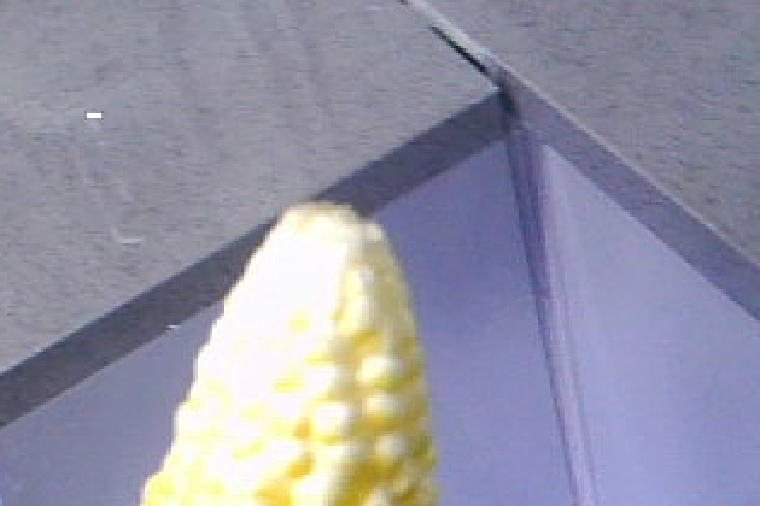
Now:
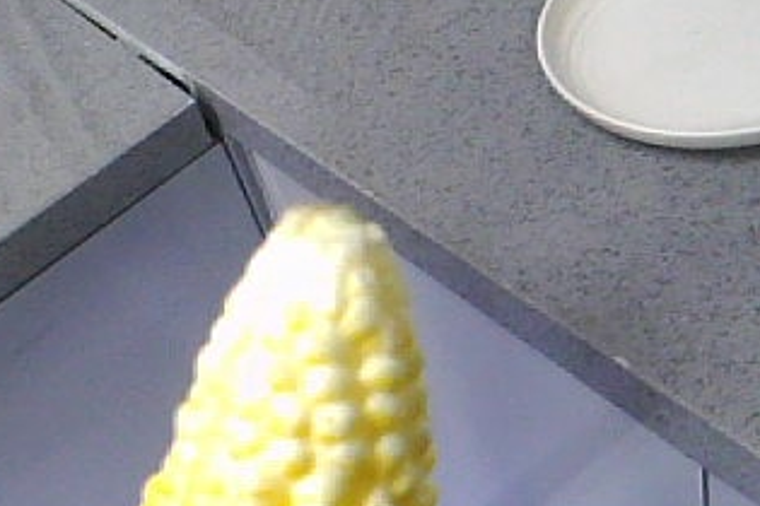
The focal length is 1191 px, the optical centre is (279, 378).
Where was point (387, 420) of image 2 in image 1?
moved
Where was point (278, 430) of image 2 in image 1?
moved
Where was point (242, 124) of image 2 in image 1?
[552, 122]
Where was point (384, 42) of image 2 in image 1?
[736, 46]
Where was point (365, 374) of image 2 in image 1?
moved
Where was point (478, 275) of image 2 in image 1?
out of view
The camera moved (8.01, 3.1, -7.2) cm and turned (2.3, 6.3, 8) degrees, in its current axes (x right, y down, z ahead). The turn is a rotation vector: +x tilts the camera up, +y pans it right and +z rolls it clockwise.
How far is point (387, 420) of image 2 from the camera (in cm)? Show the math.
In image 1: it moved, so can't triangulate
Depth ~ 10.7 cm
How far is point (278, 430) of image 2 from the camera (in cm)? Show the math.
In image 1: it moved, so can't triangulate
Depth ~ 10.5 cm
